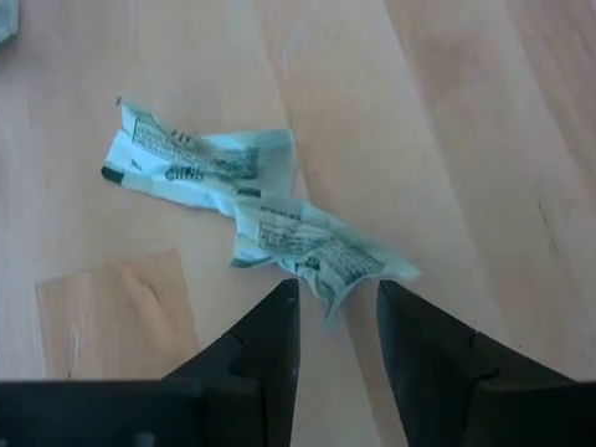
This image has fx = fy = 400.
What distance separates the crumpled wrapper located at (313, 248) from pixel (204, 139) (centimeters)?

Just about 4.6 centimeters.

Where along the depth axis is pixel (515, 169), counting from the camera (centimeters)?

13.3 centimeters or so.

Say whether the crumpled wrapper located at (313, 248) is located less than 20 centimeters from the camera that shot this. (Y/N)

Y

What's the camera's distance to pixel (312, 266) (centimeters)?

The depth is 11.5 centimeters.

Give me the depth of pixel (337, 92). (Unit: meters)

Maybe 0.136 meters.

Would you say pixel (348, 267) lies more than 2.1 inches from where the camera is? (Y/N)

Y

